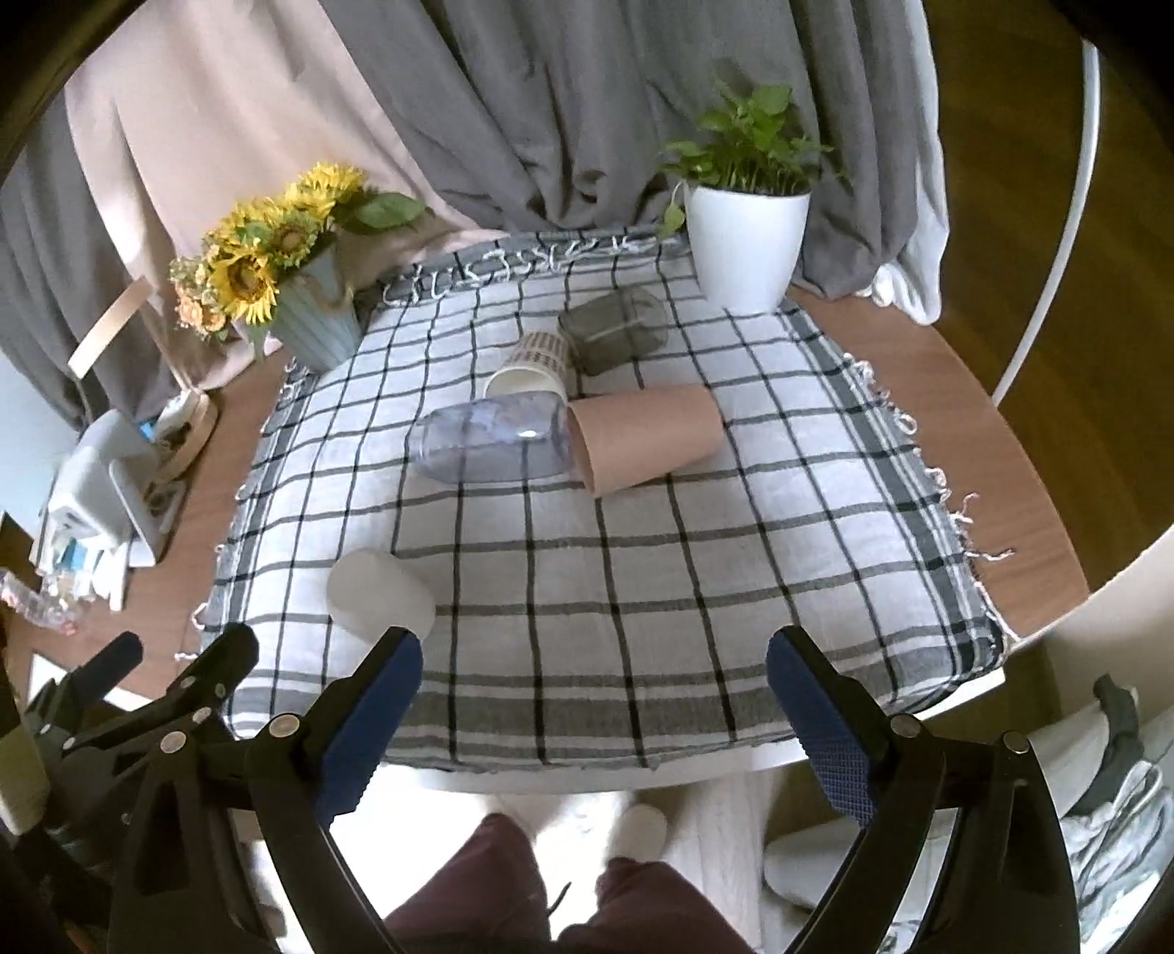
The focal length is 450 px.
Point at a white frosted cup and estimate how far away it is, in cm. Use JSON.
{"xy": [373, 594], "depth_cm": 26.3}
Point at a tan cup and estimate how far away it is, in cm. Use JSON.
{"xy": [629, 439], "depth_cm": 30.8}
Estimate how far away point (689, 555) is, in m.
0.32
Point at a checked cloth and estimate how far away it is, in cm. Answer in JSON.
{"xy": [601, 634], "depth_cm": 29.3}
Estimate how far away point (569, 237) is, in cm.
55.7
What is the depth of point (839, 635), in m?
0.27
